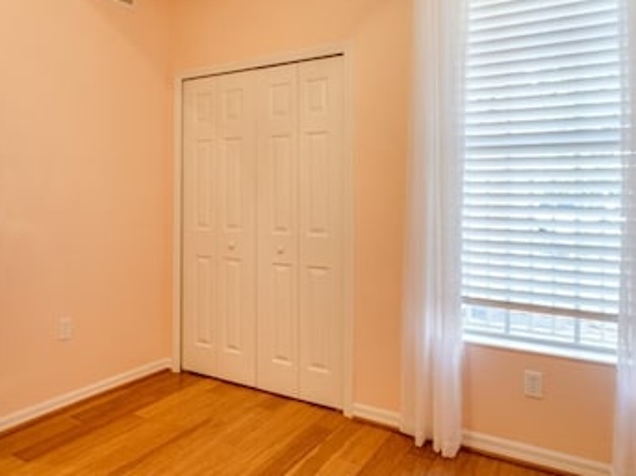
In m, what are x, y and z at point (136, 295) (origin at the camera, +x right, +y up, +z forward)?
(-1.28, -0.40, 3.60)

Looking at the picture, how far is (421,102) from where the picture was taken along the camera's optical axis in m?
2.82

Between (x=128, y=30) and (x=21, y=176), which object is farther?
(x=128, y=30)

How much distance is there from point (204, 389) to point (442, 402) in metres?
1.51

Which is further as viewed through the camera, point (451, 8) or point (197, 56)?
point (197, 56)

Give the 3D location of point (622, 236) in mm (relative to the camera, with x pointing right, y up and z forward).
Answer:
(1241, 26, 2552)

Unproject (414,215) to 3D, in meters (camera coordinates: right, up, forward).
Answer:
(0.47, 0.13, 2.89)

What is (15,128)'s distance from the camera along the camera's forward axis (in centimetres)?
263

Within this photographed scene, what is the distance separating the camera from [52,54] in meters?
2.81

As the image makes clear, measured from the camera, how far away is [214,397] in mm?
3440

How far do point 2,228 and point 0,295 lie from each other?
1.18ft

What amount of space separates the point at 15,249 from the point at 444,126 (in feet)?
7.72

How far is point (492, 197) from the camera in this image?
2868mm

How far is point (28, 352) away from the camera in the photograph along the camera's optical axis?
9.24 ft

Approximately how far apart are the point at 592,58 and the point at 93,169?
8.91 feet

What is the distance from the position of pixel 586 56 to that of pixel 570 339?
4.29 feet

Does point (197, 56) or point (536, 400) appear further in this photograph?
point (197, 56)

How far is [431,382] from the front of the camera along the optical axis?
2.95 meters

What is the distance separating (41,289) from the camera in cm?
287

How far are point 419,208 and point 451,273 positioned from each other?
13.8 inches

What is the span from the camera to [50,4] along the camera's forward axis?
109 inches
